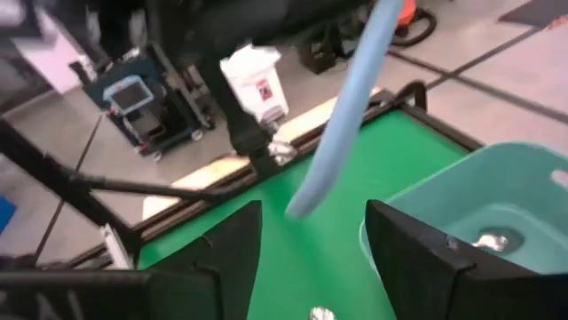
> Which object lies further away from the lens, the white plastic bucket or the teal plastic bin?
The white plastic bucket.
